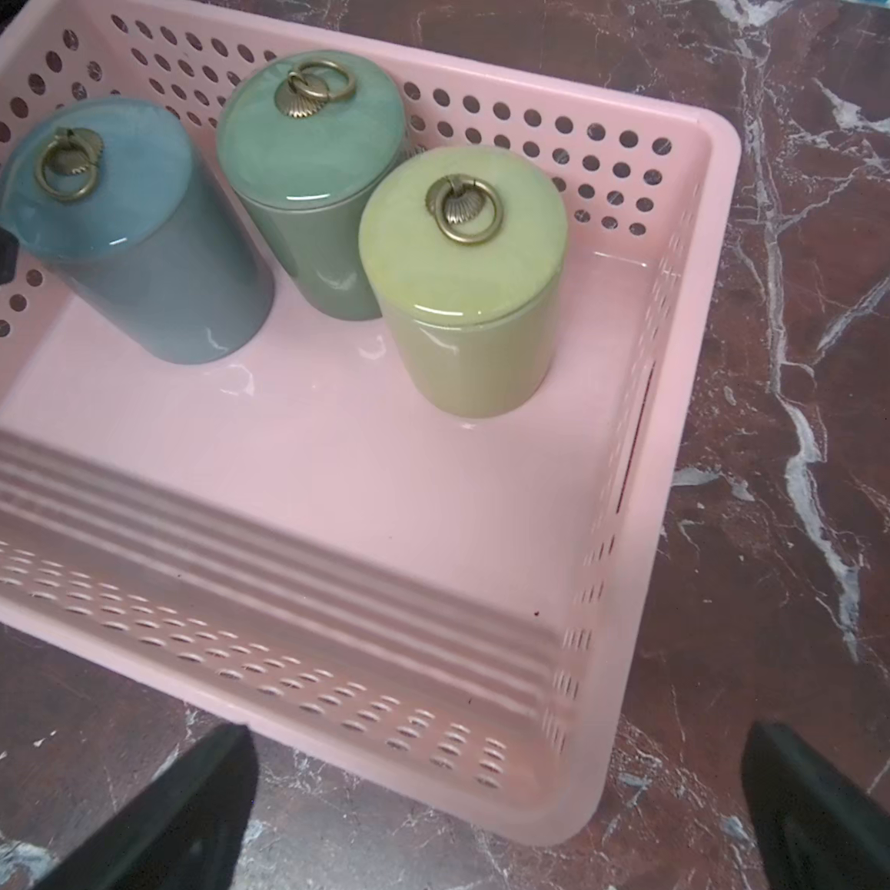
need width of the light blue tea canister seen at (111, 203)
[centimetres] The light blue tea canister seen at (111, 203): about 7.4 centimetres.
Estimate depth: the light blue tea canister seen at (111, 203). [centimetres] It's 19.9 centimetres away.
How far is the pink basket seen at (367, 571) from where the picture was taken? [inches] The pink basket seen at (367, 571) sits about 9.6 inches away.
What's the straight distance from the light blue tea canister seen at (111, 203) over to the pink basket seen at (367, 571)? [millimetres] About 172 millimetres, straight-line.
